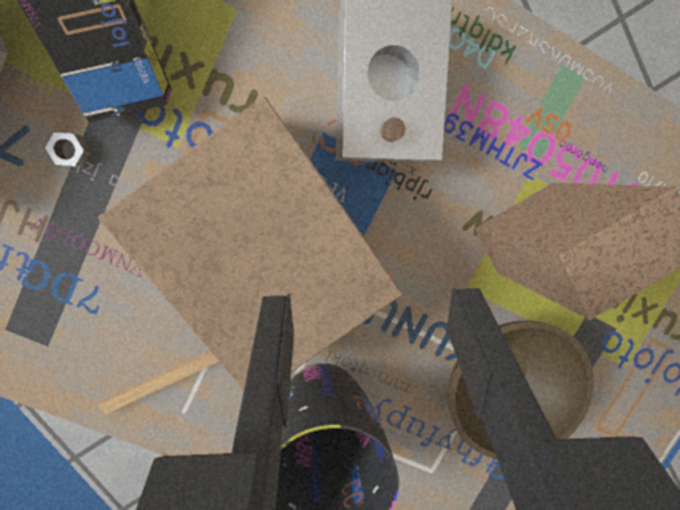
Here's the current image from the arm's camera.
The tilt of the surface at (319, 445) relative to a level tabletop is 78 deg.
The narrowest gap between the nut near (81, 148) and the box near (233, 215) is 2 in.
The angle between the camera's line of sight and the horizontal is 78 deg.
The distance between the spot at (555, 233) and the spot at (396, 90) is 5 in.
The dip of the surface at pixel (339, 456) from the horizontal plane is 81 deg.
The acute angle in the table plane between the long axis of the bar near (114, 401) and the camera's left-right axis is 24 deg.
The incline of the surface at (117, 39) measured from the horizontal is 31 deg.
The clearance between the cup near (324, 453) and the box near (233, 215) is 1 in.
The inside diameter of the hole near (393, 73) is 1 in.
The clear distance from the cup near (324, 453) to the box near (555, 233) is 5 in.
